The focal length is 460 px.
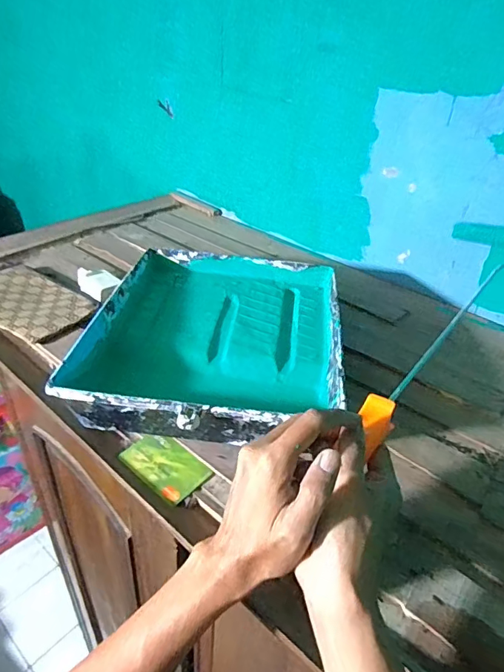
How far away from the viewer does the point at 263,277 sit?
699mm

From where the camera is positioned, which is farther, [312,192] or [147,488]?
[312,192]

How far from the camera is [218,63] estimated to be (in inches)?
35.56

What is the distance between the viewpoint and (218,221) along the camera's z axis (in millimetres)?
1018

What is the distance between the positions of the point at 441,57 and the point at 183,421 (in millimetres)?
613

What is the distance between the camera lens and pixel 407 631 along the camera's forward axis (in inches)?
13.72

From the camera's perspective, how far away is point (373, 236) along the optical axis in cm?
82.3

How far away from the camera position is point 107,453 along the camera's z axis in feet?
1.553

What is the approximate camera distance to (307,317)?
0.640 meters

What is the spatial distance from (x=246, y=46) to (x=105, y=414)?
28.84 inches

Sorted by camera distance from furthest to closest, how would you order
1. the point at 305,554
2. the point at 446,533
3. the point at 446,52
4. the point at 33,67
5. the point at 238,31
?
the point at 33,67 > the point at 238,31 > the point at 446,52 > the point at 446,533 > the point at 305,554

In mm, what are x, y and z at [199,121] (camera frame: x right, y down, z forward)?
(-115, -471, 1015)

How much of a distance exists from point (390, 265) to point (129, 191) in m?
0.762

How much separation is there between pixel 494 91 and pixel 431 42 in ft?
0.389

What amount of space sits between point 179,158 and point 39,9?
62.3 centimetres

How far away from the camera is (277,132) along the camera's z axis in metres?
0.881

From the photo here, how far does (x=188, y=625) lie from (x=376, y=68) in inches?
29.87

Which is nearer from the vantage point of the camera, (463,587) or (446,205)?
(463,587)

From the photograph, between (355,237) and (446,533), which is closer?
(446,533)

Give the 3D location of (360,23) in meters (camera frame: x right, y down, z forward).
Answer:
(0.163, -0.470, 0.696)

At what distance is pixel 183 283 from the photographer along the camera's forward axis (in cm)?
67.7

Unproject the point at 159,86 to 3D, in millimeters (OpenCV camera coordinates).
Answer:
(-211, -565, 1049)

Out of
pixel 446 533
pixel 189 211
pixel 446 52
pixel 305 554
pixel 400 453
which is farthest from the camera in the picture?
pixel 189 211
